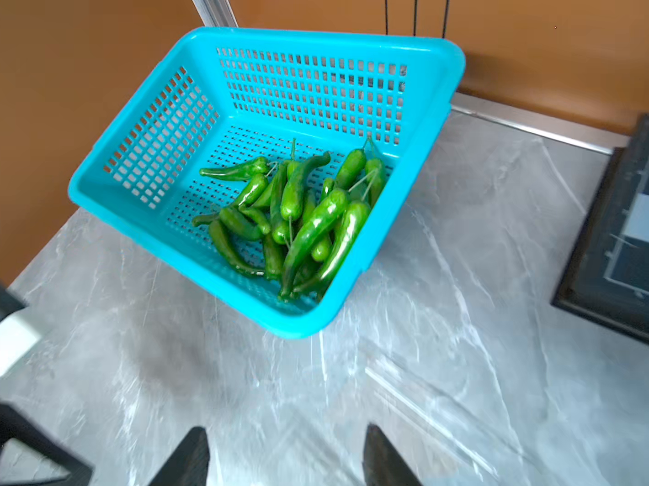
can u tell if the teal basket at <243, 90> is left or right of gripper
Left.
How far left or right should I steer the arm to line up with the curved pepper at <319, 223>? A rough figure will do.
3 cm to the right.
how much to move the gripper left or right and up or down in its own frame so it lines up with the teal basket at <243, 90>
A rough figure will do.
6 cm to the left and 10 cm up.
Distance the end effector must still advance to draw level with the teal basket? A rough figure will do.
Approx. 42 cm.
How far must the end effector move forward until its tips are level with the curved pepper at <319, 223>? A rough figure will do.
Approx. 19 cm.
